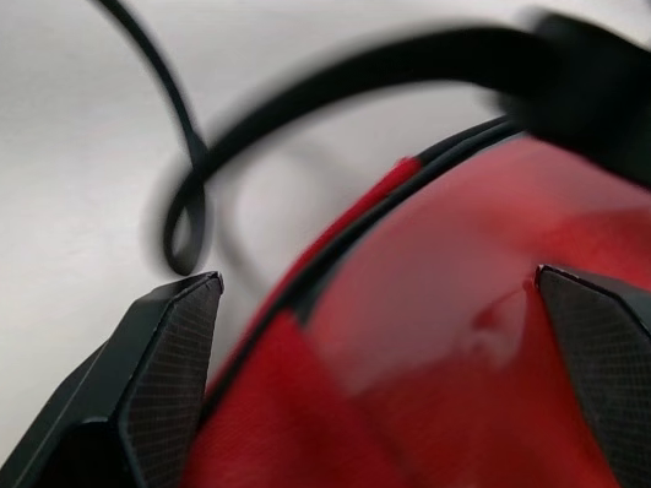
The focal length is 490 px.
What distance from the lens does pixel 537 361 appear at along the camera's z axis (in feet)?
0.31

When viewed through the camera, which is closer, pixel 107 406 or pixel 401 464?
pixel 107 406

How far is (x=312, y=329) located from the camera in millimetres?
91

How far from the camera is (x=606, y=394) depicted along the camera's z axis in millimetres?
78

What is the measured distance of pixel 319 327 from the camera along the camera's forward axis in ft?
0.30

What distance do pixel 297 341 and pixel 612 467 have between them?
55mm

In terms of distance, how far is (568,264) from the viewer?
0.345 ft

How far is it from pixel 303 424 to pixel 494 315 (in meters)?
0.04

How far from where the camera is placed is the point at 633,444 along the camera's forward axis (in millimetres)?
71

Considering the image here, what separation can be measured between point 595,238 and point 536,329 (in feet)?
0.09

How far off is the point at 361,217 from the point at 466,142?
0.100 feet

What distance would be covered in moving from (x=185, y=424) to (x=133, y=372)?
18 millimetres

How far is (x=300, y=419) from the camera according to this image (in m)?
0.08

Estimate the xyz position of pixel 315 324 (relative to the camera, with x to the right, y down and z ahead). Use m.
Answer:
(-0.002, 0.015, 0.092)

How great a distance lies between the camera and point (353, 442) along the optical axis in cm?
8.3

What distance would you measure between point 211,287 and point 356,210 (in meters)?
0.04

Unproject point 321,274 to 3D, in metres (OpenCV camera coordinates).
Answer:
(-0.001, 0.006, 0.098)

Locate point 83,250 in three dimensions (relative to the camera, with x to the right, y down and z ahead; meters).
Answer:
(-0.058, 0.002, 0.116)

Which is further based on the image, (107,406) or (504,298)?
(504,298)

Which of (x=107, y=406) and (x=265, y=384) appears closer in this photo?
(x=107, y=406)

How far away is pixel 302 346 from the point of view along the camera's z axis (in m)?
0.09
